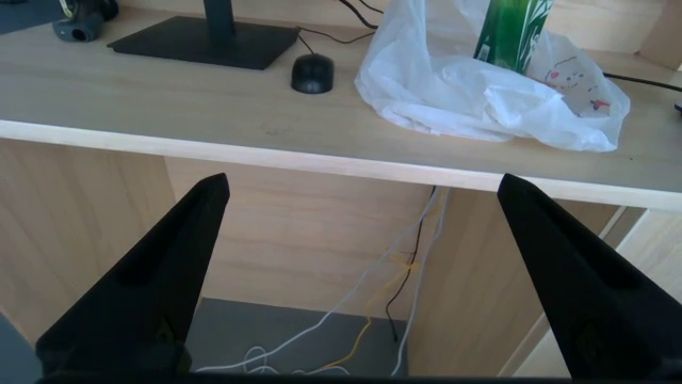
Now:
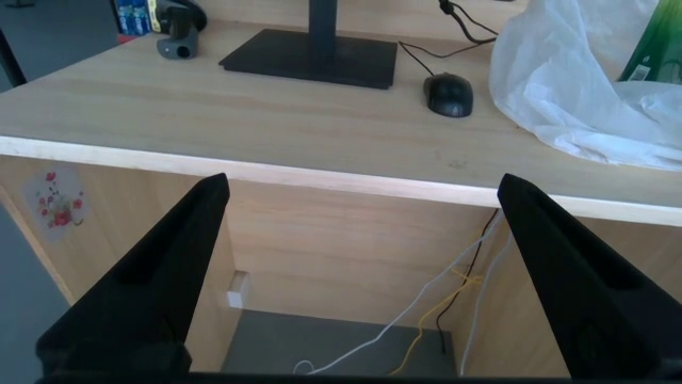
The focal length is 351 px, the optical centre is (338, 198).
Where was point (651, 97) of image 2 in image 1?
[448, 69]
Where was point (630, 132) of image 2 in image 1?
[444, 103]
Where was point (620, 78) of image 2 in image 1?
[473, 58]
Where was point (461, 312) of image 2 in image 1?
[409, 300]
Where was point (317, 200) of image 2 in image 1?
[258, 186]
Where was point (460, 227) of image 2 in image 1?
[398, 215]
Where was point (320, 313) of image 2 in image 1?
[276, 300]
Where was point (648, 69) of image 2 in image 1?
[488, 48]
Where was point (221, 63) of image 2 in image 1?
[110, 45]
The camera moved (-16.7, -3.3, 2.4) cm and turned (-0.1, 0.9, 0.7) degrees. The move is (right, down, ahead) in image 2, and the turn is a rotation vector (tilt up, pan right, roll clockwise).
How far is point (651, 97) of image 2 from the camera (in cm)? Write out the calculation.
Same point in image 1: (448, 69)
Lens distortion: small
Without the rotation = (448, 69) rotated by (0.1, -0.9, -0.7) degrees = (440, 68)
Parallax in x = 440 - 651 = -211 px
Pixels from centre = 440 - 338 = 102 px
Depth = (focal length * move right - pixels from centre * move ahead) / parallax = (351 * (-16.7) - 102 * 2.4) / (-211) = (-5861.7 - 244.8) / (-211) = -6106.5 / (-211) = 28.9 cm
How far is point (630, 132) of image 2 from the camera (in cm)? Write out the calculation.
Same point in image 1: (444, 103)
Lens distortion: small
Without the rotation = (444, 103) rotated by (0.1, -0.9, -0.7) degrees = (437, 102)
Parallax in x = 437 - 630 = -193 px
Pixels from centre = 437 - 338 = 99 px
Depth = (focal length * move right - pixels from centre * move ahead) / parallax = (351 * (-16.7) - 99 * 2.4) / (-193) = (-5861.7 - 237.6) / (-193) = -6099.3 / (-193) = 31.6 cm
